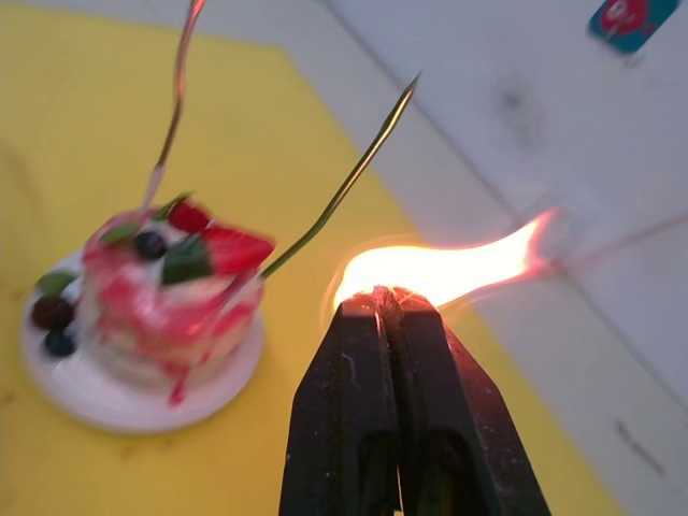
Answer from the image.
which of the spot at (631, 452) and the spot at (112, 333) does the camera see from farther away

the spot at (631, 452)

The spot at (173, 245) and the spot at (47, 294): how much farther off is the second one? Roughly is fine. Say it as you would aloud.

three centimetres

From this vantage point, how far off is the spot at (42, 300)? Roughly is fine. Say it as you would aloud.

twenty-one centimetres

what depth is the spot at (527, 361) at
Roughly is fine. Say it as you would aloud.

forty centimetres

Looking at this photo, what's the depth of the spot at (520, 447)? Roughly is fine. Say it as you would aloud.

six centimetres

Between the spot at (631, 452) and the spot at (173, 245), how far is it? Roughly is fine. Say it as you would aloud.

forty-five centimetres

